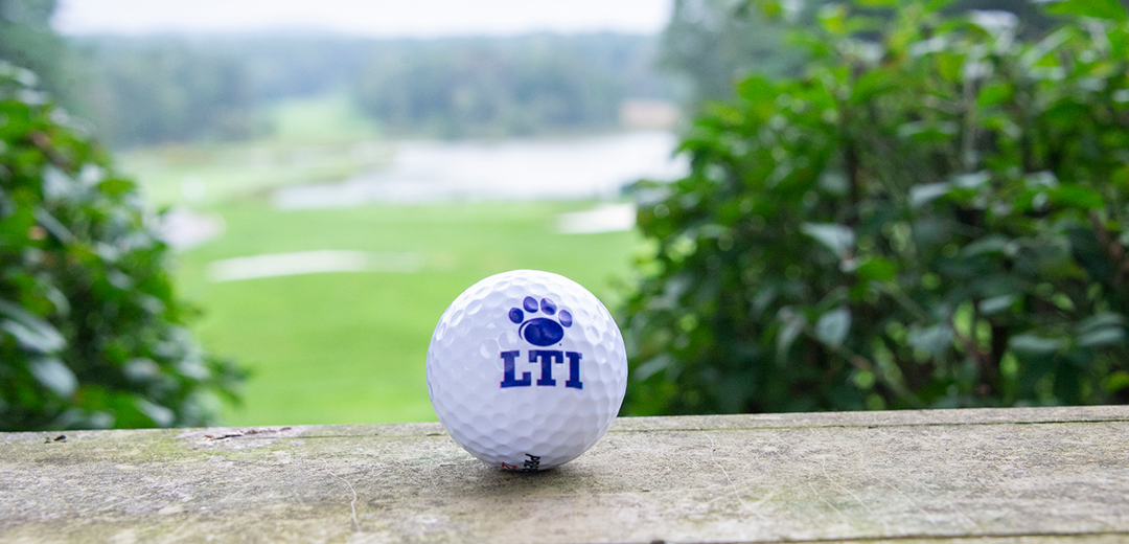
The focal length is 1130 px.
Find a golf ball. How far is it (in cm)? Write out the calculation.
Location: (526, 370)
Edge pixels: (471, 454), (580, 287)
Size in pixels = √((580 - 471)² + (454 - 287)²) = 199 px
Real size ≈ 4.3 cm
Distance from the camera = focal length · real size / size in pixels = 1130 · 4.3 / 199 = 24.4 cm
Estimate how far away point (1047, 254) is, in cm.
27.6
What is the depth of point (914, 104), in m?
0.299
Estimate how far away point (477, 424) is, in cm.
24.2
